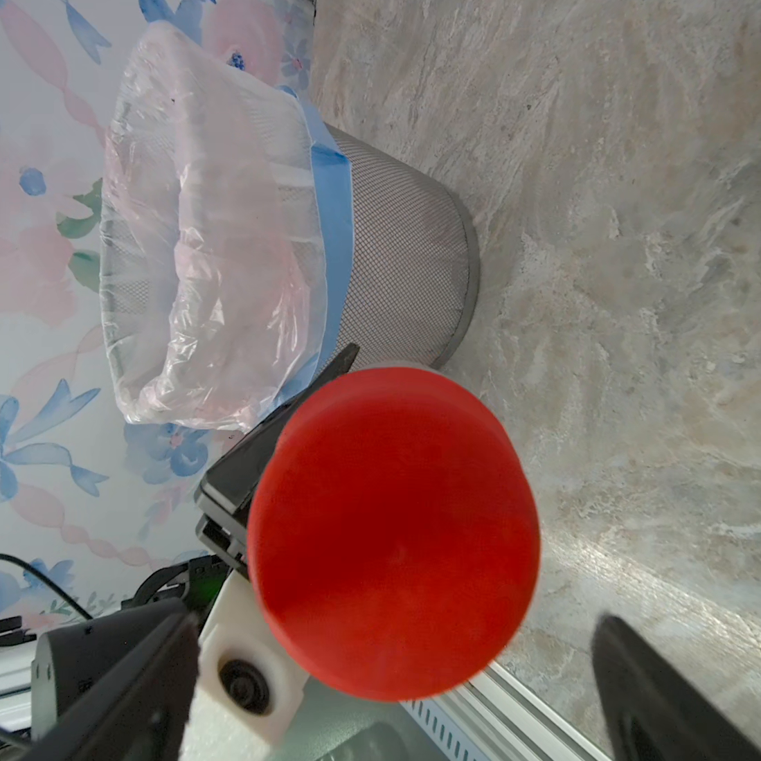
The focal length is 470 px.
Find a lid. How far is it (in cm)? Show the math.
Position in the image: (391, 534)
Edge pixels: (275, 635), (501, 425)
Span in the image = sqrt((501 - 275)^2 + (635 - 425)^2) = 309 px
True span ≈ 6.2 cm
Depth = focal length * true span / span in the image = 470 * 6.2 / 309 = 9.4 cm
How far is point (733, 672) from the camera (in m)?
0.306
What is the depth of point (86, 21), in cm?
58.2
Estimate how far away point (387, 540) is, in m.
0.095
